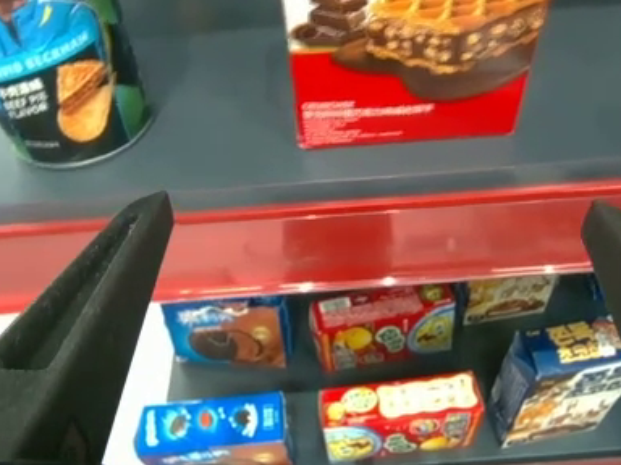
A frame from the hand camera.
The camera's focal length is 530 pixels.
Measured from the camera, the closer of the point at (354, 41) and the point at (96, 318) is the point at (96, 318).
The point at (291, 215) sits 21.4 cm from the camera.
A straight line from the point at (291, 215) to the point at (230, 244) would be 2.9 cm long.
